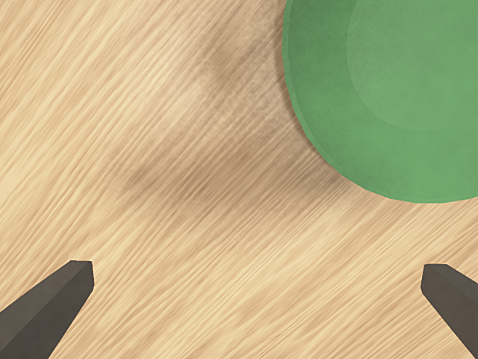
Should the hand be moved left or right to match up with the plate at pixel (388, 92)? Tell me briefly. My answer: right.
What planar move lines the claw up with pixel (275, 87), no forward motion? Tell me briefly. About 1.5 cm to the right and 6.0 cm up.
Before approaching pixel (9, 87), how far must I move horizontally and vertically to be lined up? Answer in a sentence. Shift it 13.9 cm to the left and 6.0 cm up.
